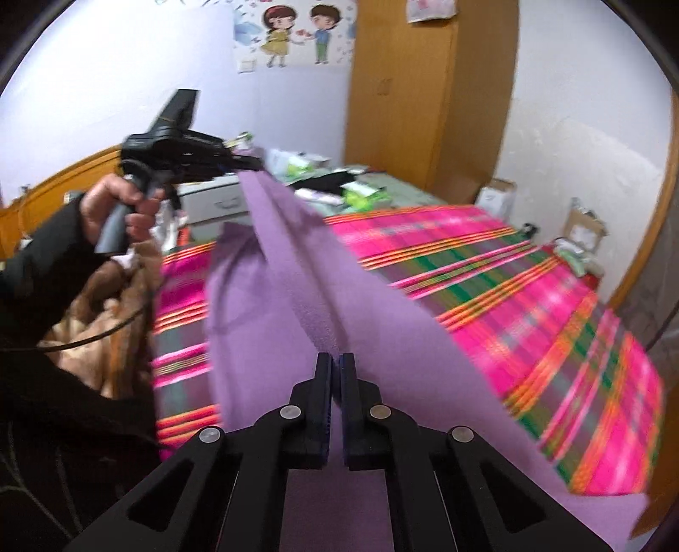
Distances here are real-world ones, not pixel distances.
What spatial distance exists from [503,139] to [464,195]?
46.2 centimetres

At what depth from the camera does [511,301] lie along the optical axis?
332mm

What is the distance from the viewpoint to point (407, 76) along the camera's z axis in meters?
0.899

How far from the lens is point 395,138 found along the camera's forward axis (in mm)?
1147

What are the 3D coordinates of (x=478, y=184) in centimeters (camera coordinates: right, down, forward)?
(79.2, -60.6, 123.5)

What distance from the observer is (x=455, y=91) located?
788mm

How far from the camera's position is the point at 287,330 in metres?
0.259

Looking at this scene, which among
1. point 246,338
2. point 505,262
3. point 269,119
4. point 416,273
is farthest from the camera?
point 269,119

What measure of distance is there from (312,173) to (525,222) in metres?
1.167

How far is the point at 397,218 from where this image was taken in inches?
19.73

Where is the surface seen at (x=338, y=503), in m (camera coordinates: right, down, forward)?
(0.000, 0.149, 0.139)

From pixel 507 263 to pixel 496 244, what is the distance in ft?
0.228

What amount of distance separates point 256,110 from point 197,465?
1660 mm

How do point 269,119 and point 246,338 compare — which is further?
point 269,119

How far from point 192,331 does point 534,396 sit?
387 mm

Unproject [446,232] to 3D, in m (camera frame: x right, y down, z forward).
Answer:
(0.216, -0.119, 0.482)

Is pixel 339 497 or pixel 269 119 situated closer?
pixel 339 497

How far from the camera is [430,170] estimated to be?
3.422 feet

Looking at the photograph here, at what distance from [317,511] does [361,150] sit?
5.453 feet

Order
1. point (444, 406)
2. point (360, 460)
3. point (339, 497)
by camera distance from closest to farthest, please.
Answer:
point (360, 460) → point (339, 497) → point (444, 406)

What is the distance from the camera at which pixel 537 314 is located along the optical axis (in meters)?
0.314

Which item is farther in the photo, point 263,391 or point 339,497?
point 263,391

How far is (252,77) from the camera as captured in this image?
105.8 cm
